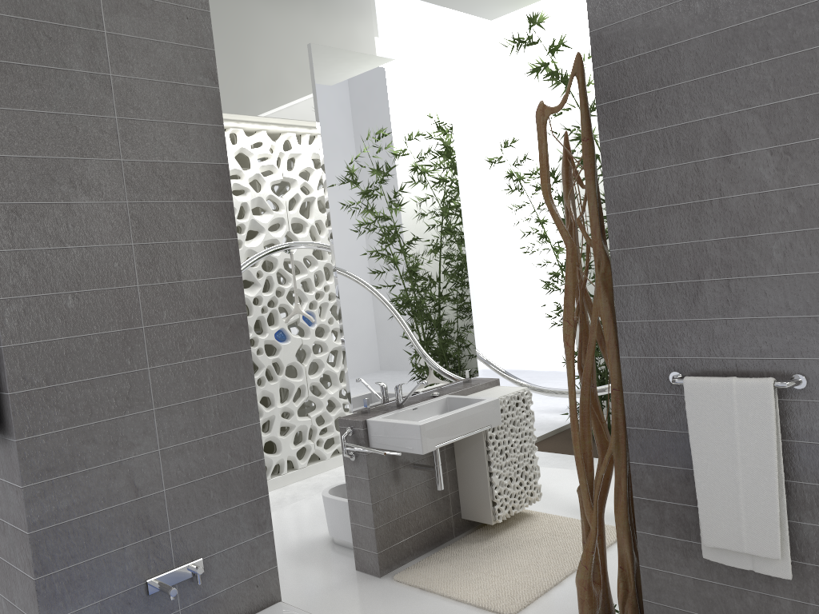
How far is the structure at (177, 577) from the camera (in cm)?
226.9
